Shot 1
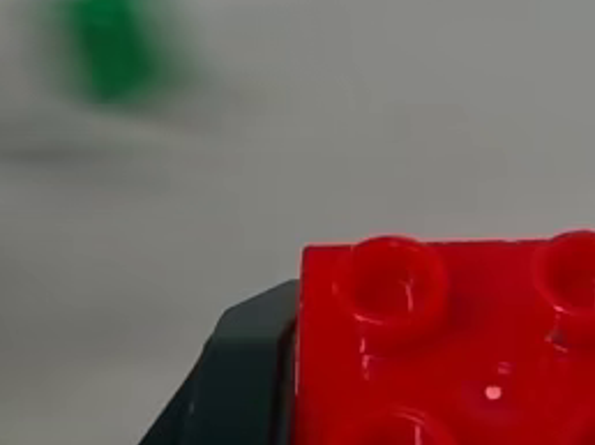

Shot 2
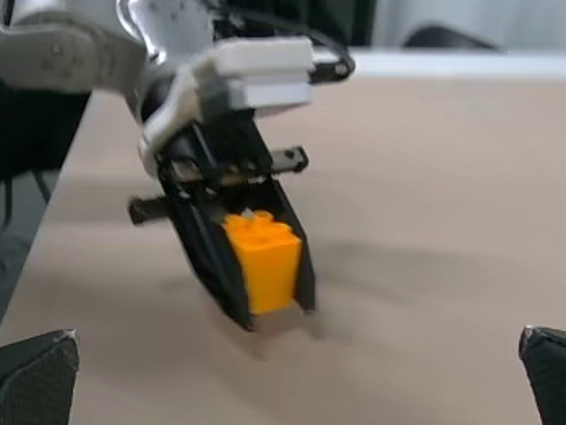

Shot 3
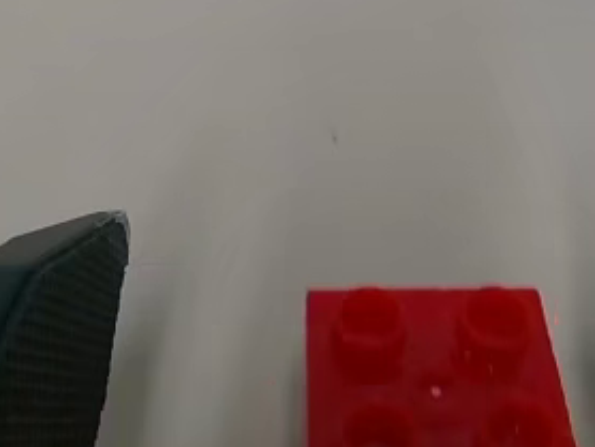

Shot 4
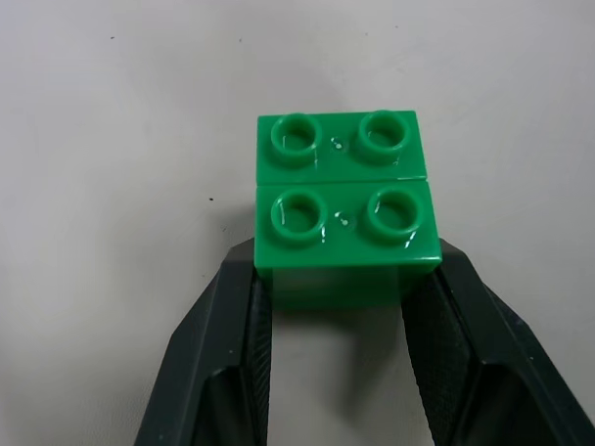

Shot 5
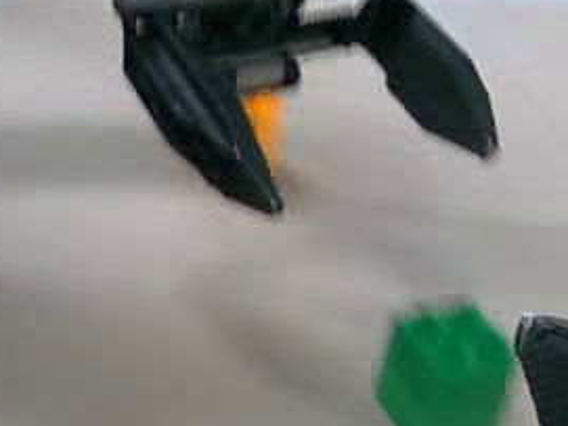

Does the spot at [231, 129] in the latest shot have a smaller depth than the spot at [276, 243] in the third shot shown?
nope
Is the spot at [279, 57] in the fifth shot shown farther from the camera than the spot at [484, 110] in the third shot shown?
yep
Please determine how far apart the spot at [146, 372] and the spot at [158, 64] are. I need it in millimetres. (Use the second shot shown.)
161 mm
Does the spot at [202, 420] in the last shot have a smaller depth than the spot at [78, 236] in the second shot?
yep
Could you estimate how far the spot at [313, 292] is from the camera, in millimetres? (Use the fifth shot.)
339 mm
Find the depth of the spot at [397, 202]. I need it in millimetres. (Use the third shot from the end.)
154 mm
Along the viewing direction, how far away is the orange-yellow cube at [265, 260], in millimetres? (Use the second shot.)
296 mm
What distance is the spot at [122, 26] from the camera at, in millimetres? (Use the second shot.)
343 mm
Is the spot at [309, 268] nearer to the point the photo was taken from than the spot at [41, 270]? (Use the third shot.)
nope
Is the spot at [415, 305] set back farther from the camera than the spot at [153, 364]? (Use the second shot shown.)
yep
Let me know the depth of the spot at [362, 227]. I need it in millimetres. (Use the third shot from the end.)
150 mm
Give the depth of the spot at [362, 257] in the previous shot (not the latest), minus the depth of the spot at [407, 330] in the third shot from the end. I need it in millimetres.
-25 mm
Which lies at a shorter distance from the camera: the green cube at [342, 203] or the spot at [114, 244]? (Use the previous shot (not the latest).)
the green cube at [342, 203]
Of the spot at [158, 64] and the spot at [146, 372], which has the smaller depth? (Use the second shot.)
the spot at [146, 372]
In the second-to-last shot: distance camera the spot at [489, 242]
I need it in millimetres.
99 mm
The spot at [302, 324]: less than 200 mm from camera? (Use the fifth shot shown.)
nope
